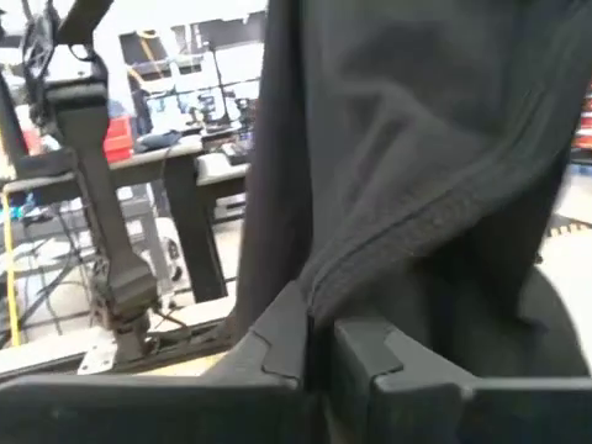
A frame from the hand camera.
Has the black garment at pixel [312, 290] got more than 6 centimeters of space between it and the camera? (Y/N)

Y

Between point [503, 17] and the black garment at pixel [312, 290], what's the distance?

10.0 centimeters

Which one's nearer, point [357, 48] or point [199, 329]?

Point [357, 48]

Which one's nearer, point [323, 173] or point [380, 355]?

Point [380, 355]

